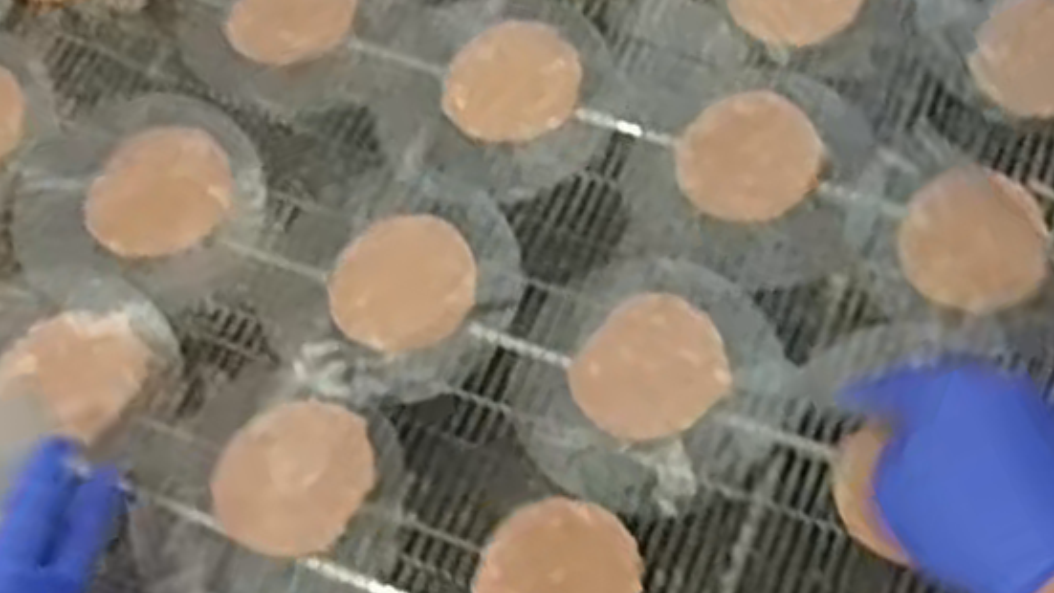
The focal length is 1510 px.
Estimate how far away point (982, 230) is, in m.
0.688
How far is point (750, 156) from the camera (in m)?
0.719
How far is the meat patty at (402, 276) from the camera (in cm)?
70.3
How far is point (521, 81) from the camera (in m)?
0.745
